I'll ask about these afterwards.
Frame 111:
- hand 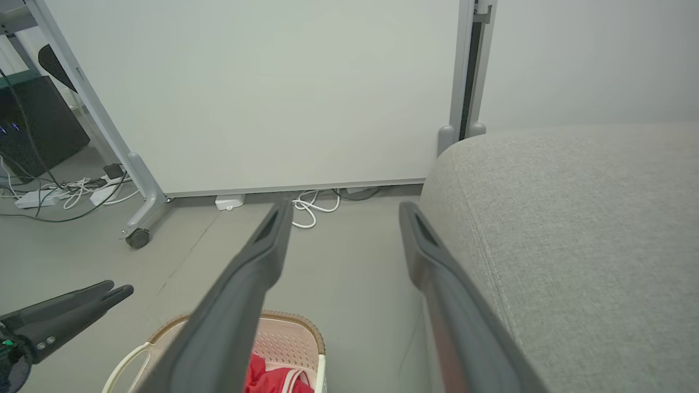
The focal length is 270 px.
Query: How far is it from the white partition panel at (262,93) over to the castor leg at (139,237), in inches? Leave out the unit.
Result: 23.4
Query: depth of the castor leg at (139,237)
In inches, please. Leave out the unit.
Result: 31.8
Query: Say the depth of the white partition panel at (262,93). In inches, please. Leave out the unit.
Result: 26.7
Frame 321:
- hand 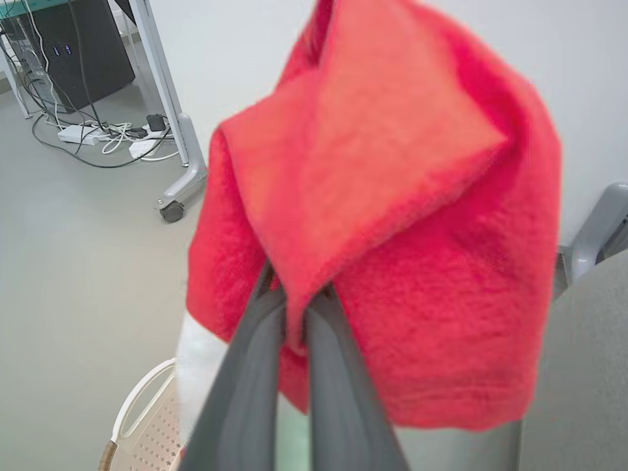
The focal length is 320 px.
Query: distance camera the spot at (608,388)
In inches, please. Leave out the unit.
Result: 10.4
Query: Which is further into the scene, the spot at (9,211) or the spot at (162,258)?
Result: spot at (9,211)
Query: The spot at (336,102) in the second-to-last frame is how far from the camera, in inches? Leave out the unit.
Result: 26.6
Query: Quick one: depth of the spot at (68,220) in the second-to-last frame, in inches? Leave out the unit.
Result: 39.6
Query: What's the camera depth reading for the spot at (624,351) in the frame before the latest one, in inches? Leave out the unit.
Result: 5.8
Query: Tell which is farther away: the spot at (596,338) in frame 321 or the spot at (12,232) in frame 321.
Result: spot at (12,232) in frame 321
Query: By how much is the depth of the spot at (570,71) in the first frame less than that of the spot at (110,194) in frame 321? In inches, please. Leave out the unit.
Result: 16.4
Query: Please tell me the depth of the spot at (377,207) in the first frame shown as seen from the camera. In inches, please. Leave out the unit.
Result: 32.8
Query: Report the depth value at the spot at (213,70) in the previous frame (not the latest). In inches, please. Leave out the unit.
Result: 25.7
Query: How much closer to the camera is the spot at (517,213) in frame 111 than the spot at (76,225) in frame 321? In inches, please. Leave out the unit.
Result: 24.7
